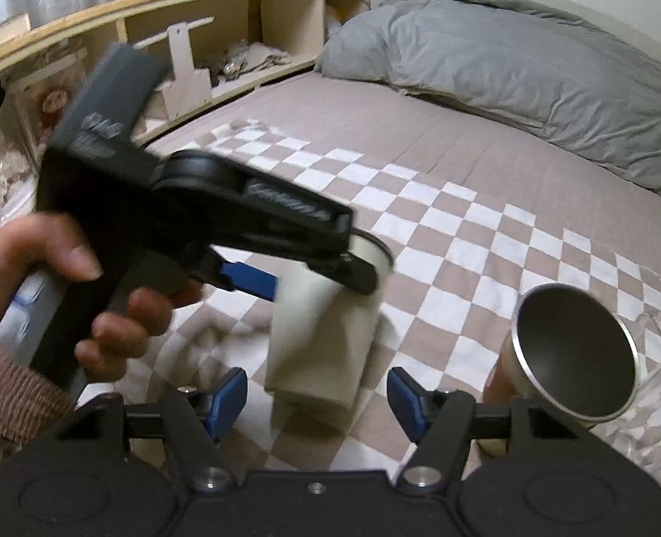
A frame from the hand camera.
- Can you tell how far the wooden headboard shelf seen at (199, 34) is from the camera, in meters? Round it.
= 0.85
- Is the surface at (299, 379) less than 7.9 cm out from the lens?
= No.
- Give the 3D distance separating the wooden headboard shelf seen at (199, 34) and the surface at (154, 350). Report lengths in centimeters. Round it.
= 99
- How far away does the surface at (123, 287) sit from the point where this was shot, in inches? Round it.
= 6
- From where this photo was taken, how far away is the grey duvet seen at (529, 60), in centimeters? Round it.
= 72
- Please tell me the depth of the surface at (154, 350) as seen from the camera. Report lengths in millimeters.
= 263
